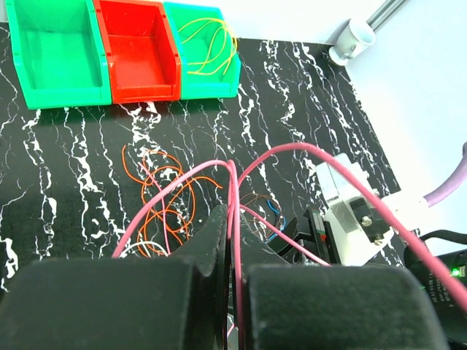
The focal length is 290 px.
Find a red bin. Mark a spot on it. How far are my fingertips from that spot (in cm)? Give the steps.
Where the fingertips would meet: pixel (230, 214), depth ≈ 14.9 cm
Red bin: pixel (143, 60), depth ≈ 55.7 cm
Ahead = object depth − fingertip depth = 55.7 − 14.9 = 40.8 cm
Right of the fingertips ≈ -17.8 cm
Down from the fingertips ≈ -25.1 cm
Straight-line distance = √(ahead² + right² + down²) = √(40.8² + (-17.8)² + (-25.1)²) = 51.1 cm
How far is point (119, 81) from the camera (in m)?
0.521
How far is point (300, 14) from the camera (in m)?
0.681
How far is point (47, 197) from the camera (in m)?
0.419
